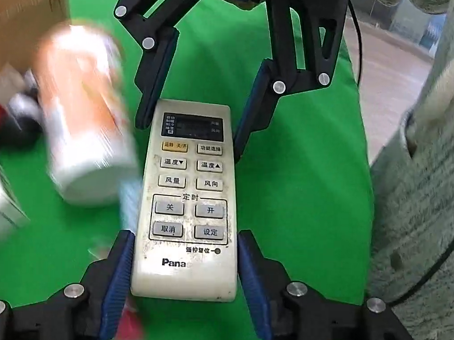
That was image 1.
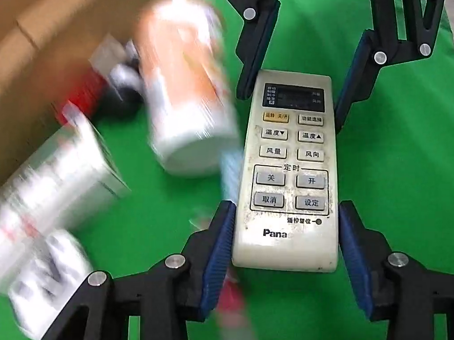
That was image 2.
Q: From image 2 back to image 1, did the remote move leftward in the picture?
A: yes
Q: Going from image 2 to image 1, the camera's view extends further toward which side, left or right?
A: right
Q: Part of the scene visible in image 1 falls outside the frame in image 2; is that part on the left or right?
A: right
